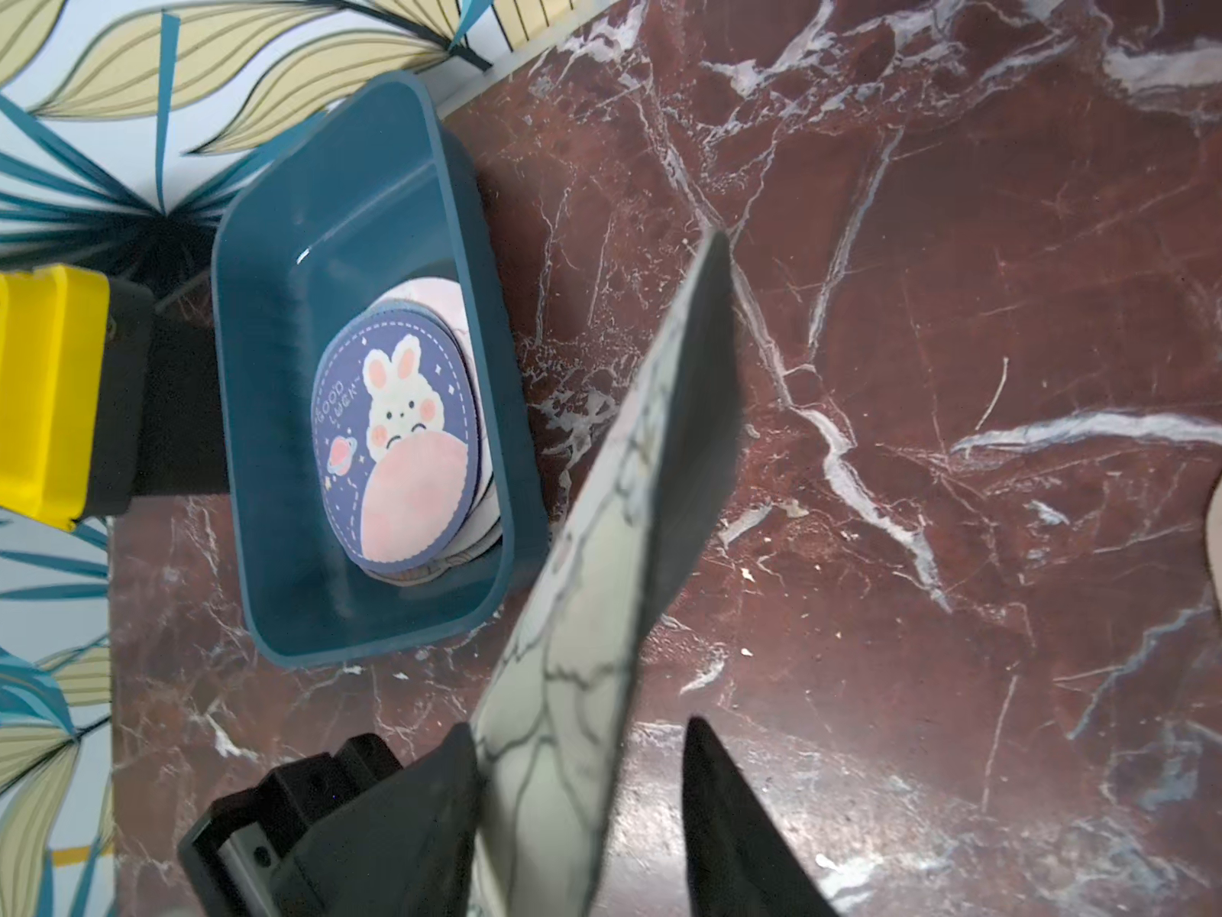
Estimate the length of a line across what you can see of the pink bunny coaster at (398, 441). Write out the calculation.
Actual size ≈ 18.0 cm
Opposite edges: (380, 308), (412, 566)
Size in pixels = √((412 - 380)² + (566 - 308)²) = 260 px
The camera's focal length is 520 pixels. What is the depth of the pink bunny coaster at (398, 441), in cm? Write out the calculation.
Depth = focal length × actual size / size in pixels = 520 × 18.0 / 260 = 36.0 cm
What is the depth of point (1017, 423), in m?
0.242
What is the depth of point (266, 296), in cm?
45.8
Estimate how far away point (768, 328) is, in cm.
29.6
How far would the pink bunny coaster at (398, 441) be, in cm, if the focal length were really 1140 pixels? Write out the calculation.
Depth = focal length × actual size / size in pixels = 1140 × 18.0 / 260 = 78.9 cm
